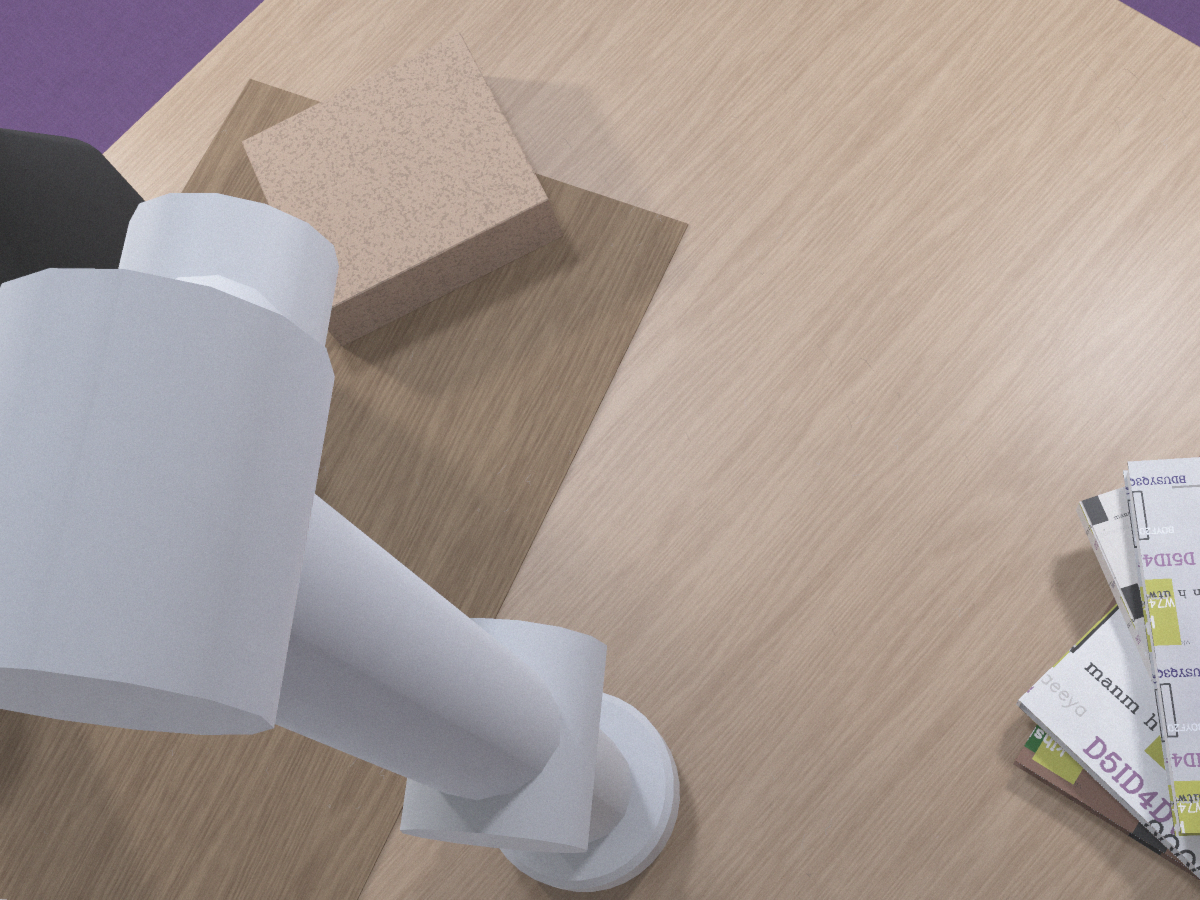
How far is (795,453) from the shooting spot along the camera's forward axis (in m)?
0.85

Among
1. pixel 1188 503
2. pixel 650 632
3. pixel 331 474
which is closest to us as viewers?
pixel 1188 503

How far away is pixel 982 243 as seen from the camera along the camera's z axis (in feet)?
2.88

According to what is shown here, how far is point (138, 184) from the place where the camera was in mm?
1003

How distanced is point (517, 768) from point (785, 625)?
0.968 ft

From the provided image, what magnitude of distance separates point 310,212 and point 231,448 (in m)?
0.63

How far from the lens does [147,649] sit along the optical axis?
286 mm

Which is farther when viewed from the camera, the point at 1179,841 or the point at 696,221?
the point at 696,221

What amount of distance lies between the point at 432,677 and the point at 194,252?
7.22 inches

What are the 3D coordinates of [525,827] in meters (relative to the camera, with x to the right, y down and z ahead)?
(-0.030, 0.151, 0.572)

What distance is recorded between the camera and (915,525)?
822mm

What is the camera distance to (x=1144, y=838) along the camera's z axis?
2.398 feet

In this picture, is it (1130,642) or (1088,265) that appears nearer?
(1130,642)

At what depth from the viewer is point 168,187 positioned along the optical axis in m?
1.00

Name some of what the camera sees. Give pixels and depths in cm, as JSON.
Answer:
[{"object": "box", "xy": [406, 185], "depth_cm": 90.5}]

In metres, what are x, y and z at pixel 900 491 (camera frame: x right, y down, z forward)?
(0.175, 0.024, 0.831)

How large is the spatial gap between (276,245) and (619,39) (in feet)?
1.69

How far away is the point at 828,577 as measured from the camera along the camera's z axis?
82.0 cm
